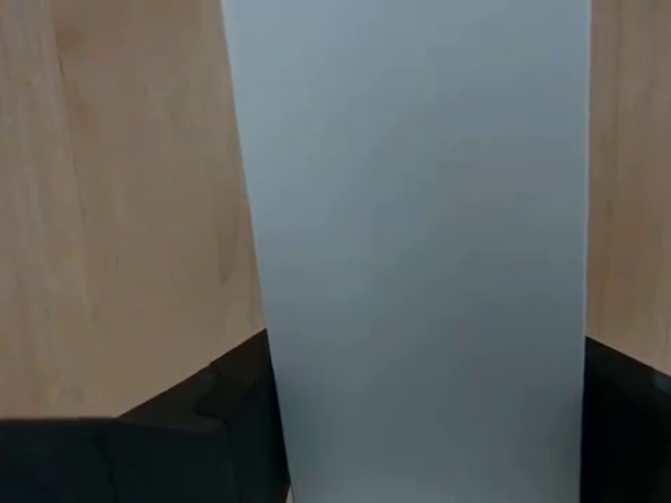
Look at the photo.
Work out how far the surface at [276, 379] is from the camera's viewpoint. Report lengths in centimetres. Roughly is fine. 8cm
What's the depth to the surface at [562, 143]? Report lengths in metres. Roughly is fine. 0.06m
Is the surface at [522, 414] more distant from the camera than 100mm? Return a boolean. false
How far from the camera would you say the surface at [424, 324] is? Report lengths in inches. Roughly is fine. 3in
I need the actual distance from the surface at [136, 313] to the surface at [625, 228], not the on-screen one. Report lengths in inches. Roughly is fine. 5in
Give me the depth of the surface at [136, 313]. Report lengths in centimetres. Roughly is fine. 14cm
